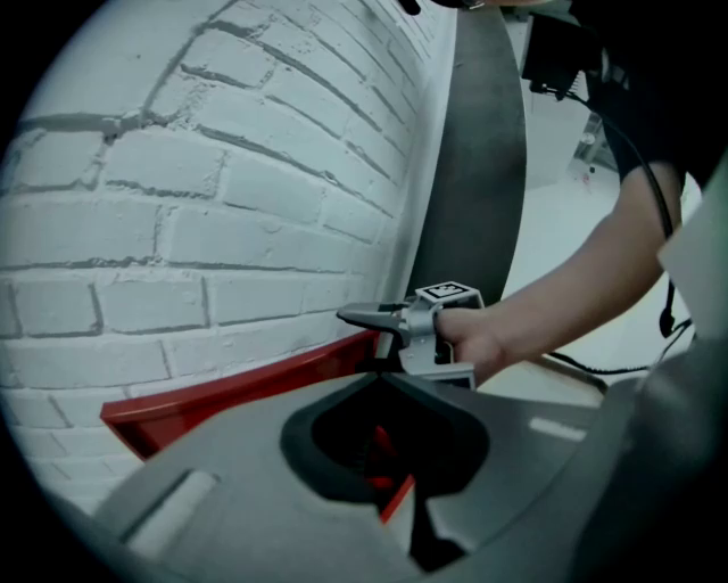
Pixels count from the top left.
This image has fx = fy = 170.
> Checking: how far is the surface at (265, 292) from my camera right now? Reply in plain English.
The surface at (265, 292) lies at roughly 185mm from the camera.
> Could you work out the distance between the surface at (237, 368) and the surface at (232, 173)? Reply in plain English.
From the surface at (237, 368) to the surface at (232, 173) it is 221mm.
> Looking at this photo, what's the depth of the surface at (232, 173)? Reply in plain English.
The estimated depth of the surface at (232, 173) from the camera is 122mm.
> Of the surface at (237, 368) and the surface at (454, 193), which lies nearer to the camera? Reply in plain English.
Between the surface at (237, 368) and the surface at (454, 193), the one more in the foreground is the surface at (237, 368).
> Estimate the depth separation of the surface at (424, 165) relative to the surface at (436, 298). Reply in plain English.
The front-to-back separation from the surface at (436, 298) back to the surface at (424, 165) is 153mm.
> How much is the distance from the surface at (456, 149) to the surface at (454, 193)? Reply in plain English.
The vector from the surface at (456, 149) to the surface at (454, 193) has a length of 124mm.
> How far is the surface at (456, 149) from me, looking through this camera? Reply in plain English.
The z-distance from the camera to the surface at (456, 149) is 318mm.
